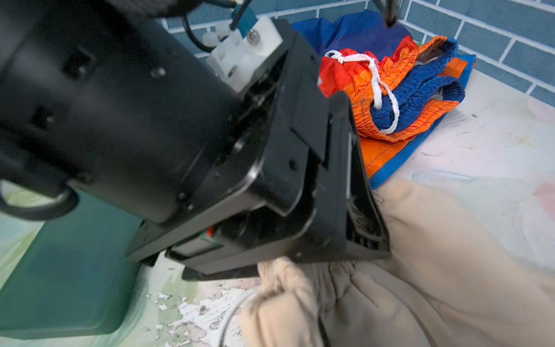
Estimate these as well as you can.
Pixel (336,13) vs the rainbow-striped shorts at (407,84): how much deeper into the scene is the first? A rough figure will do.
Just about 20 centimetres.
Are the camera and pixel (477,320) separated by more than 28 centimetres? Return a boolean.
False
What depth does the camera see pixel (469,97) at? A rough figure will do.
Maybe 34 centimetres.
